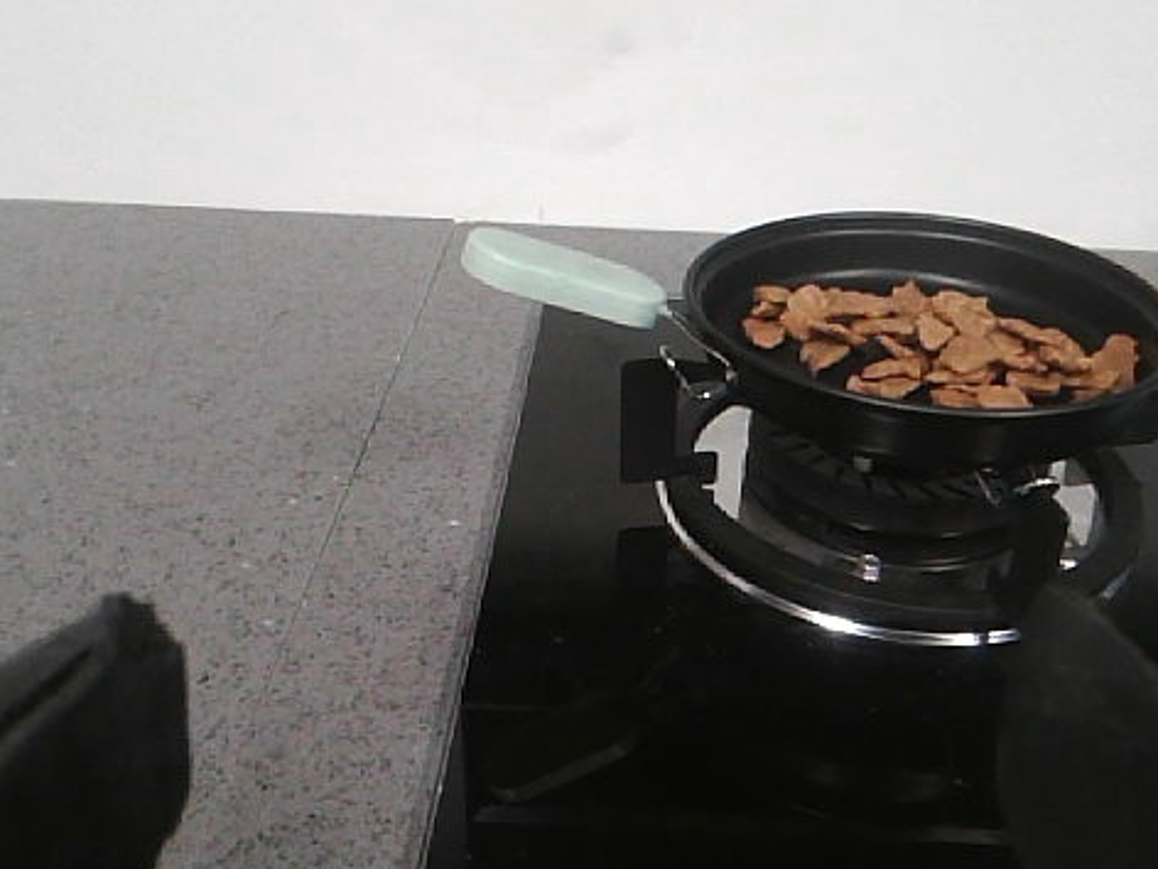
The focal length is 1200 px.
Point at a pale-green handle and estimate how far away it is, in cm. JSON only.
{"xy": [548, 273], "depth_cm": 35.5}
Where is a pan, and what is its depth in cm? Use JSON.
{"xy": [1046, 281], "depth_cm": 46.9}
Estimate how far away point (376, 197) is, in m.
0.692
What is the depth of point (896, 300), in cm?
43.7
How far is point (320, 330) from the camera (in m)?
0.573
